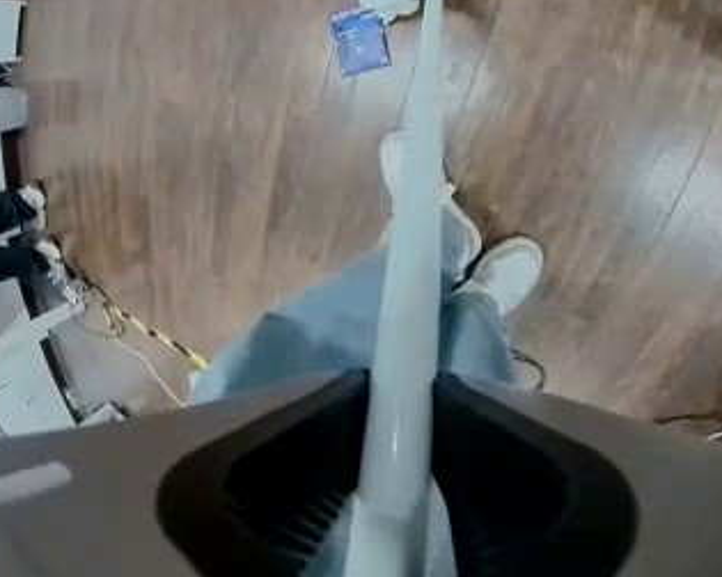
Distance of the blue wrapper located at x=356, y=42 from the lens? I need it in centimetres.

That's 50.9 cm.

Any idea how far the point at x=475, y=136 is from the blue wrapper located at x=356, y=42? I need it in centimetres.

approx 27.4 cm

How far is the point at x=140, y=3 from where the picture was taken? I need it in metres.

It's about 0.662 m away.

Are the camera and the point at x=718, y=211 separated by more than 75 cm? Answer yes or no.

no

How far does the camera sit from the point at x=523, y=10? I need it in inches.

About 14.9 in from the camera.

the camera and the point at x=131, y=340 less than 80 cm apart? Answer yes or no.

no

